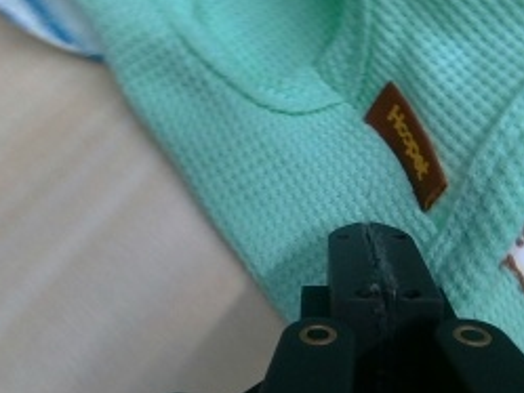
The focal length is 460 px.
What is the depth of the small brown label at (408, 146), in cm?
11.6
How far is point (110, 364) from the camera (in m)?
0.101
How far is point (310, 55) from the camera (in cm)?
13.2
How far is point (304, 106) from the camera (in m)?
0.125
